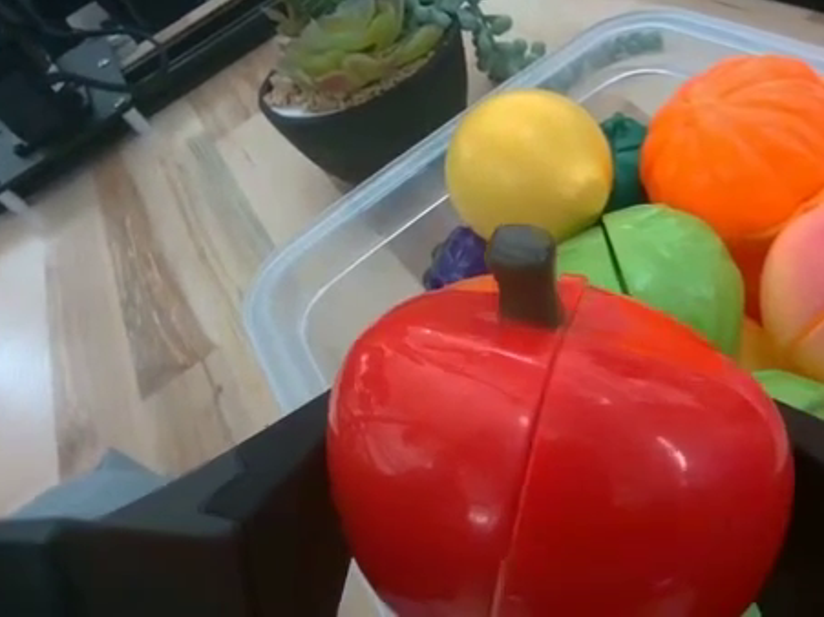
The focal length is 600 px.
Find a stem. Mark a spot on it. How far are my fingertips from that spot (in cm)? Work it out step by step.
Where the fingertips would meet: pixel (533, 392), depth ~ 10.9 cm
Stem: pixel (525, 272), depth ~ 6.5 cm
Forward = object depth - fingertip depth = 6.5 - 10.9 = -4.4 cm
Right of the fingertips ~ -0.5 cm
Down from the fingertips ~ -2.1 cm
Total distance = sqrt(forward**2 + right**2 + down**2) = sqrt((-4.4)**2 + (-0.5)**2 + (-2.1)**2) = 4.9 cm
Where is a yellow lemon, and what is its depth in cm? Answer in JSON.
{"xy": [527, 161], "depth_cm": 14.8}
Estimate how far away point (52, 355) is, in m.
0.313
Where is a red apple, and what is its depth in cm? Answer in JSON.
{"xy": [556, 444], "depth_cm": 5.7}
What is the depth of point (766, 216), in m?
0.139
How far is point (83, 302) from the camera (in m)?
0.336
